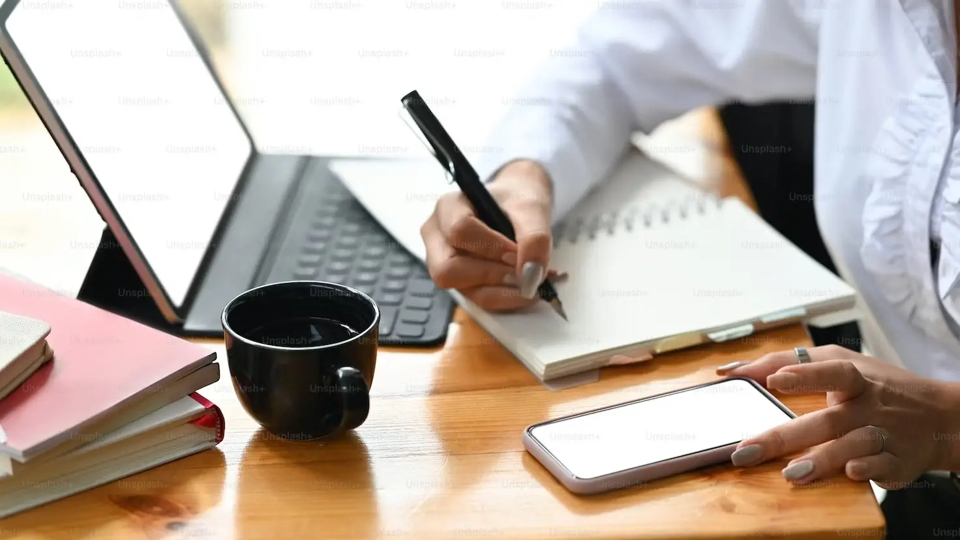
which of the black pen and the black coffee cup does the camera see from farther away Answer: the black pen
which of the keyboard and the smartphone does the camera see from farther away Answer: the keyboard
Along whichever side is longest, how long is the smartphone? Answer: 12.6 cm
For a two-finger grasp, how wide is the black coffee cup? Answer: 8.0 cm
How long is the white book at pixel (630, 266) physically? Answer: 32.2 cm
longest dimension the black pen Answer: 15.6 cm
